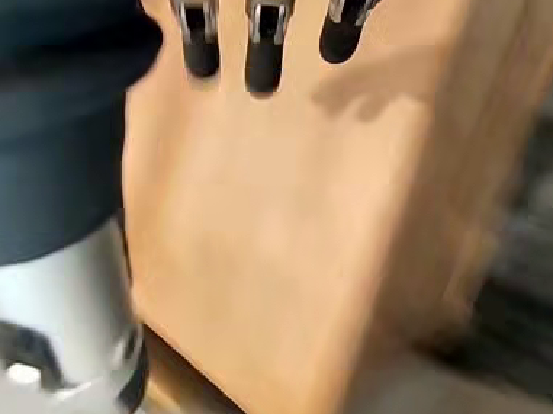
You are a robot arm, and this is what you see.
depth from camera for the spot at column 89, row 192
2.5 inches.
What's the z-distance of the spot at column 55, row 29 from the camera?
1.9 inches.
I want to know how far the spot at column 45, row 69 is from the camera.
1.9 inches.
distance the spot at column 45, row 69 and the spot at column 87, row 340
2.0 inches.
